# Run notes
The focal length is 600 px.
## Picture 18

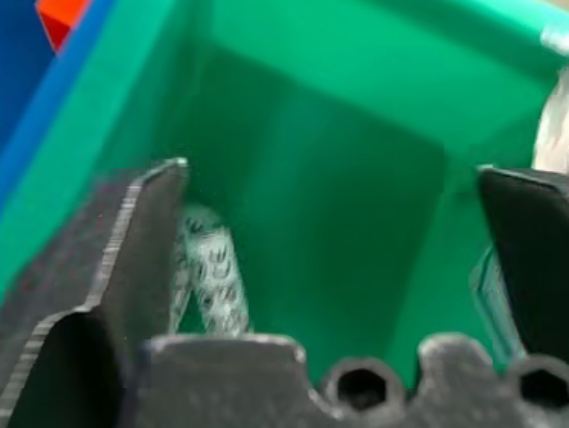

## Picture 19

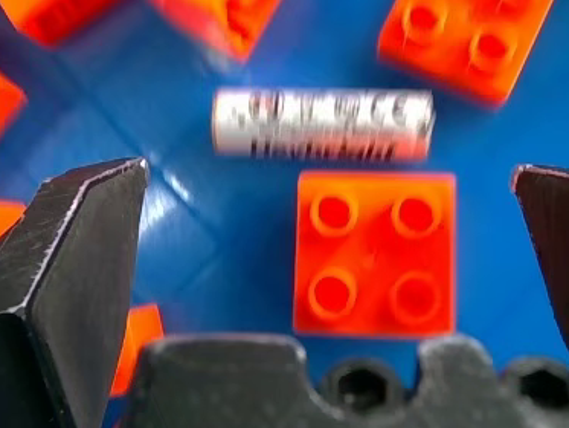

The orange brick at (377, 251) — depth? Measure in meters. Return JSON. {"estimate_m": 0.117}
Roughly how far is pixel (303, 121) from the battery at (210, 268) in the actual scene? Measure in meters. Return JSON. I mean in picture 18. {"estimate_m": 0.057}
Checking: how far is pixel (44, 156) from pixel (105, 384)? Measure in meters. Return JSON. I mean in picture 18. {"estimate_m": 0.063}
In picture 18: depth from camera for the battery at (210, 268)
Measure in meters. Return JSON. {"estimate_m": 0.182}
